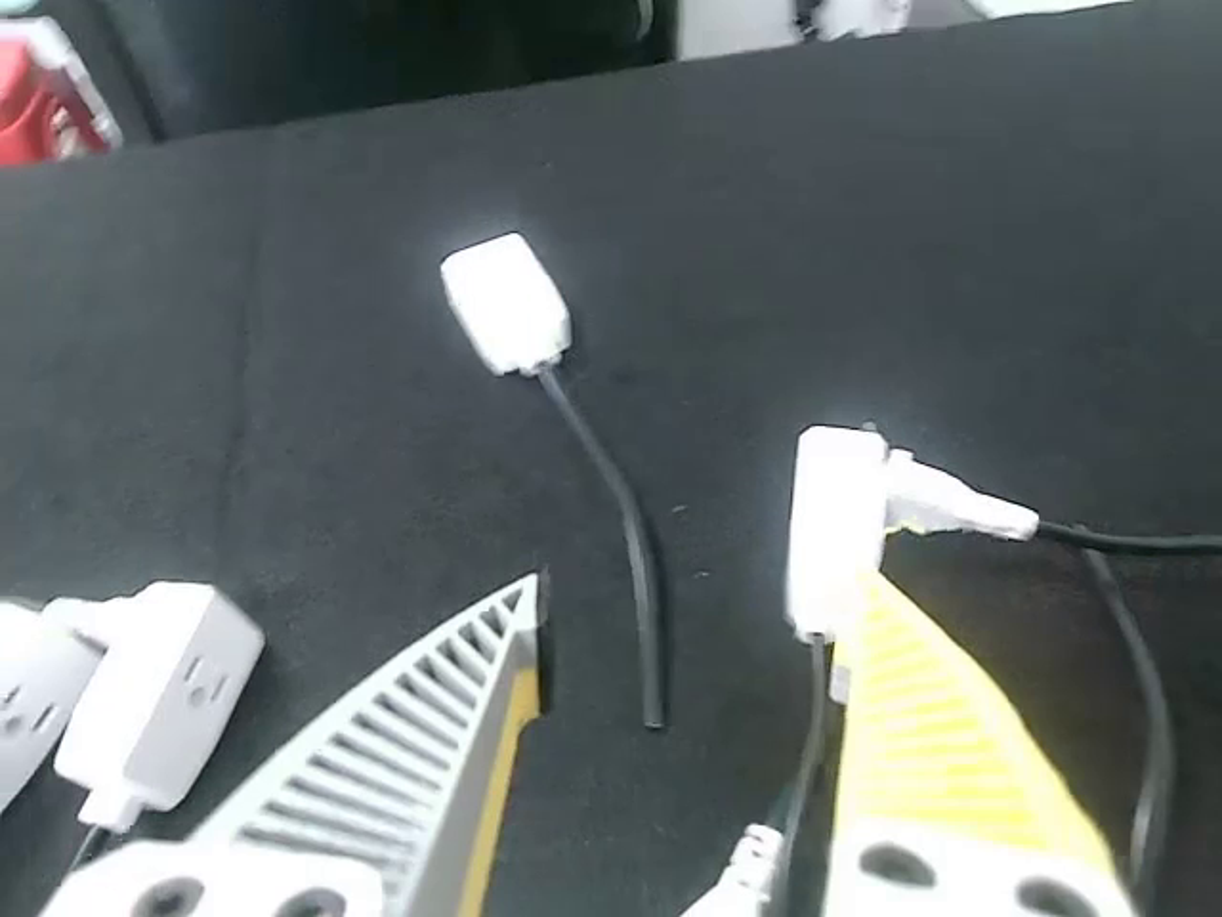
From this vantage point, how far off is the white plug at 506,304 in inches?
11.7 inches
Width across the white plug at 506,304, please. (in inches)
1.3 inches
